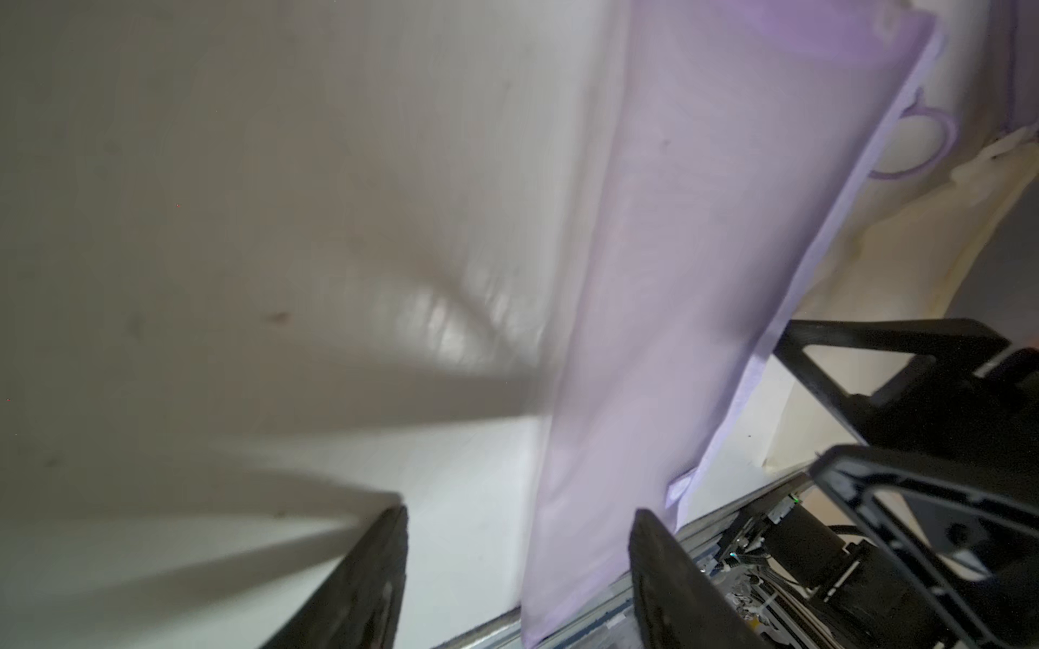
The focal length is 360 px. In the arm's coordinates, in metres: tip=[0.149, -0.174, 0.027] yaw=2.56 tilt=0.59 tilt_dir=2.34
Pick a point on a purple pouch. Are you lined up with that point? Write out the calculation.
Purple pouch: at (770, 91)
Where the gripper would land: (482, 471)
Gap right in the image: about 0.074 m
Gap up in the image: about 0.089 m
Image right, in the arm's axes = (cos(yaw), sin(yaw)) = (cos(2.56), sin(2.56)) = (-0.836, 0.549)
Image up, in the arm's axes = (-sin(yaw), cos(yaw)) = (-0.549, -0.836)
Move = gap right * image right + gap up * image up = 0.074 * (-0.836, 0.549) + 0.089 * (-0.549, -0.836) = (-0.111, -0.034) m
Goal = tip + move = (0.149, -0.174) + (-0.111, -0.034) = (0.038, -0.208) m
Length of the move = sqrt((-0.111)^2 + (-0.034)^2) = 0.116 m
Lined up (within 0.02 m)? 0.116 >= 0.02, so no
